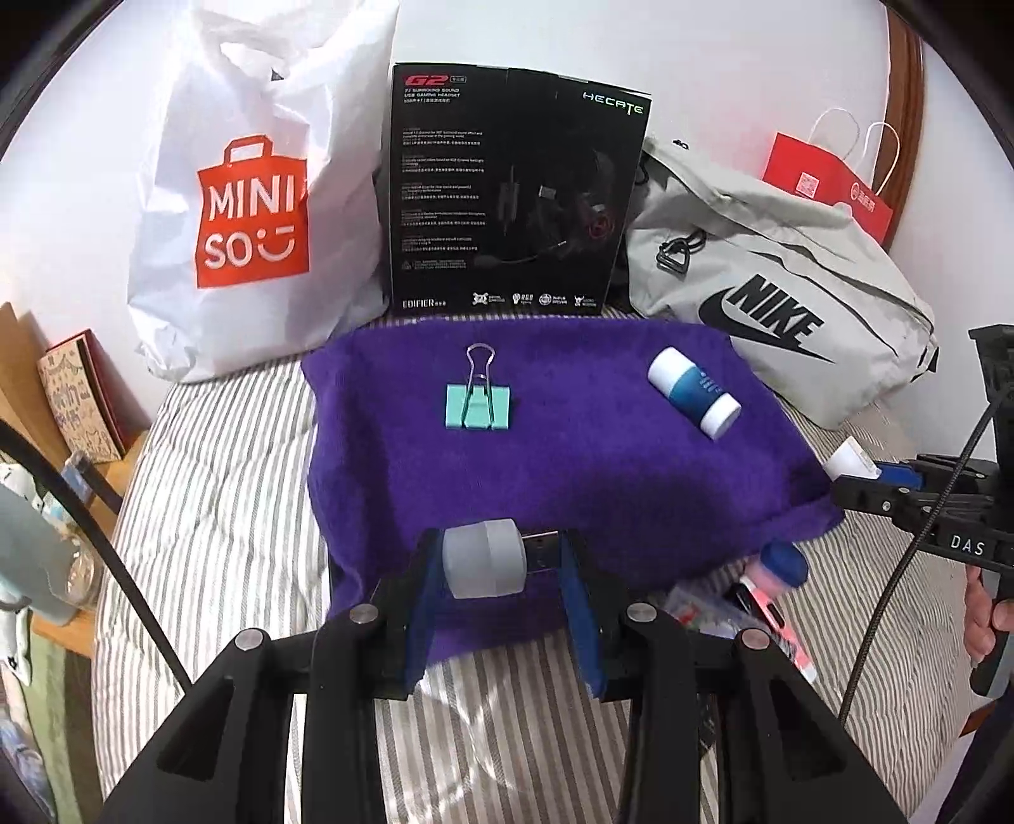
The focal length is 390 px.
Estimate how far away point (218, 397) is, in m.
0.262
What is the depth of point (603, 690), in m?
0.061
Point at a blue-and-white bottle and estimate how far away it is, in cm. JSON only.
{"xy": [694, 391], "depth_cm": 26.5}
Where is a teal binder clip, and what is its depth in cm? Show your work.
Position in the image: (476, 408)
Opposite edges: (448, 384), (509, 387)
Size in pixels = √((509 − 448)² + (387 − 384)²) = 61 px
True size ≈ 4.0 cm
Depth = focal length × true size / size in pixels = 390 × 4.0 / 61 = 25.6 cm
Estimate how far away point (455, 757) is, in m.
0.132
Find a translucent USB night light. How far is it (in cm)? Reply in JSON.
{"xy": [485, 557], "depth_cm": 10.6}
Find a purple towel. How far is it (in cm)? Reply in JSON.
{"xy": [569, 455], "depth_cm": 24.9}
